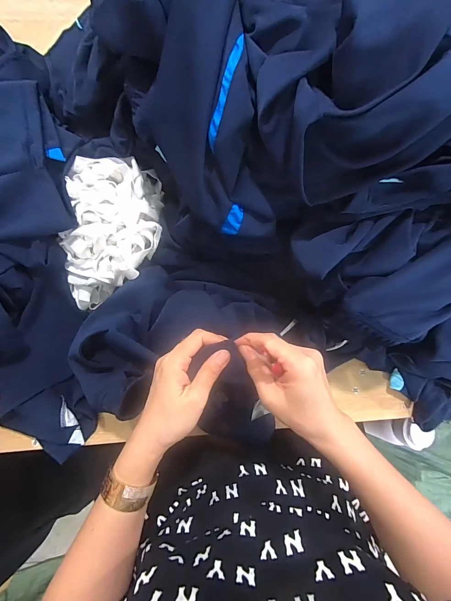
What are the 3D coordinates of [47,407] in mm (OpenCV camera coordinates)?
(-264, 159, 437)

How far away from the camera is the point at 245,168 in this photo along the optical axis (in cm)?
35.4

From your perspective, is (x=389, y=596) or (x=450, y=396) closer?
(x=389, y=596)

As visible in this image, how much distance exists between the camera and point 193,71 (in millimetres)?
306

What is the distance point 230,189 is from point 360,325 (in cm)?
22.4

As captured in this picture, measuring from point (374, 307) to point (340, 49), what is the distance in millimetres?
256

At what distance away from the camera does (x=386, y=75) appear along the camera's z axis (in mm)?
252

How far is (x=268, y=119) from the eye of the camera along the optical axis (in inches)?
11.86

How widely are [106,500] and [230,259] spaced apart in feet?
1.046

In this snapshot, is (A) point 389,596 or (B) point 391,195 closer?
(A) point 389,596

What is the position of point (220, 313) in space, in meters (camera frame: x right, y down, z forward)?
(-0.008, 0.019, 0.433)

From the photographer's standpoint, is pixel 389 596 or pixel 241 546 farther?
pixel 241 546

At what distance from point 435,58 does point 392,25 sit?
4.4 centimetres

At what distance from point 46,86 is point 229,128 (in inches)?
14.62

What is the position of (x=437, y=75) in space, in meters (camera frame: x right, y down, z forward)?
(0.177, -0.187, 0.245)

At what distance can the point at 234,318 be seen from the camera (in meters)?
0.446

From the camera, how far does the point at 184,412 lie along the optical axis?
0.907 ft

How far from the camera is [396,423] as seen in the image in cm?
56.2

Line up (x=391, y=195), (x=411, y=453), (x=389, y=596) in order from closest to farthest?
(x=389, y=596)
(x=391, y=195)
(x=411, y=453)

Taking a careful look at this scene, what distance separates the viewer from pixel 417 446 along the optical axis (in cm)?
53.2

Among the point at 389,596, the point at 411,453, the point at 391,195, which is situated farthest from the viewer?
the point at 411,453

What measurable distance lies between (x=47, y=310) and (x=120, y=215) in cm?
18.6

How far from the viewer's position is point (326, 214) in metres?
0.350
